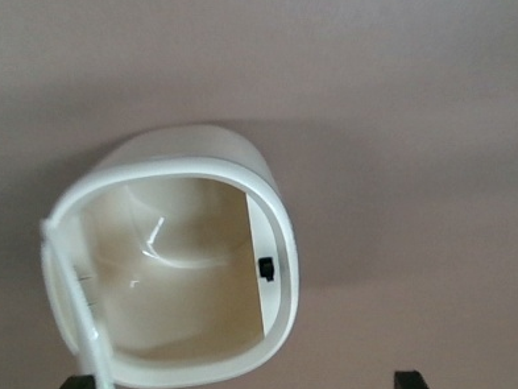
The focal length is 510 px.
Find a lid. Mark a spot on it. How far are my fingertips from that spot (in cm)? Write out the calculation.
Where the fingertips would meet: pixel (250, 368), depth ≈ 15.5 cm
Lid: pixel (94, 344), depth ≈ 26.7 cm
Ahead = object depth - fingertip depth = 26.7 - 15.5 = 11.2 cm
Right of the fingertips ≈ -9.0 cm
Down from the fingertips ≈ 2.7 cm
Distance = sqrt(ahead^2 + right^2 + down^2) = sqrt(11.2^2 + (-9.0)^2 + 2.7^2) = 14.6 cm
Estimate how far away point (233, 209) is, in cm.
38.4
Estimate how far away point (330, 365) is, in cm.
45.6
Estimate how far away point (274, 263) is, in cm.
27.0
